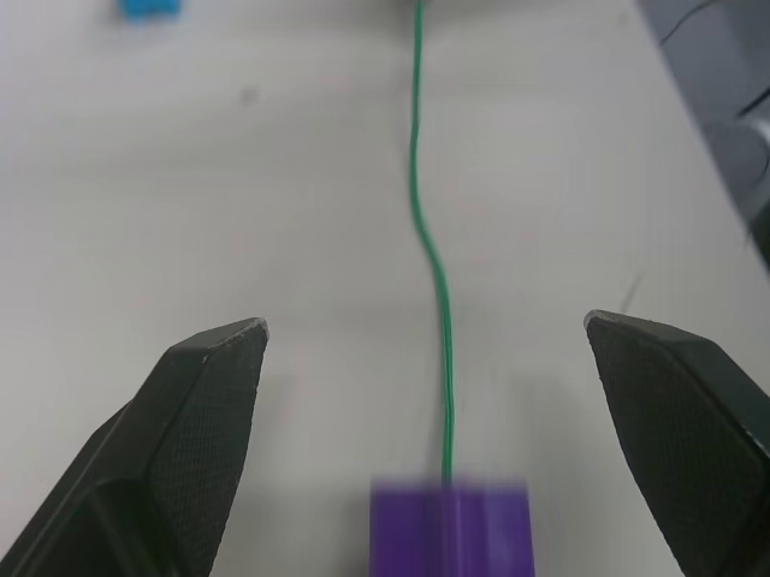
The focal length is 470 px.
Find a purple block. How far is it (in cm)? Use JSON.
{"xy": [428, 531], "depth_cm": 8.7}
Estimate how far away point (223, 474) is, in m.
0.076
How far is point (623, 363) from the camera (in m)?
0.086
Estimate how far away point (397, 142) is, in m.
0.183
